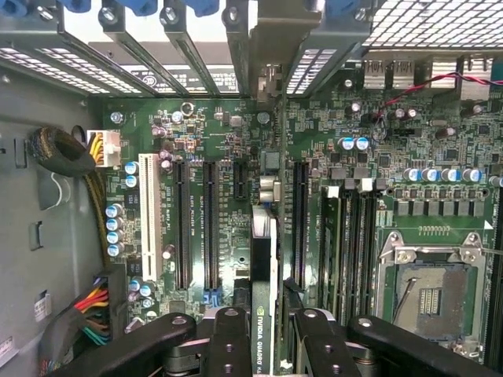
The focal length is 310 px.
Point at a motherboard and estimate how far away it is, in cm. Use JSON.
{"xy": [381, 196], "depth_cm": 21.4}
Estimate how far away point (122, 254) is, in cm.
21.9
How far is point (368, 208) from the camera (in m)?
0.21
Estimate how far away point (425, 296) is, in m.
0.22
